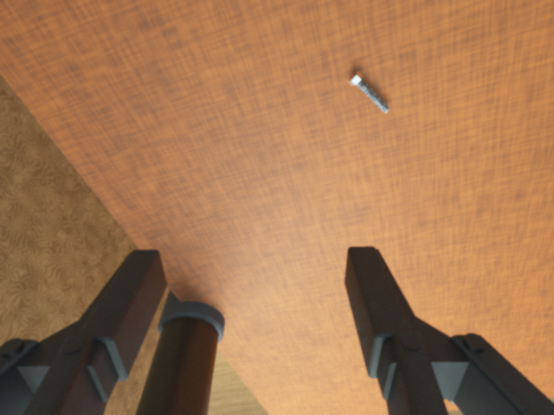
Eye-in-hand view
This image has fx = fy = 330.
Operator: Check: the bolt at 367,91 nearer than 100 mm to camera?
Robot: nope
Operator: What's the camera depth reading for the surface at 401,235?
Robot: around 369 mm
Operator: Please report the distance between the lens and the surface at 364,9.
Robot: around 236 mm
Operator: Between the surface at 485,298 and the surface at 338,41, what's closest to the camera?
Robot: the surface at 338,41
Operator: Need the camera-distance difference: the surface at 231,171 minus the surface at 324,18.
Robot: around 78 mm
Operator: Please determine how far apart the surface at 401,235 and the bolt at 367,91 are.
Robot: around 176 mm
Operator: how far is it the surface at 485,298 to the surface at 364,9
Robot: around 395 mm
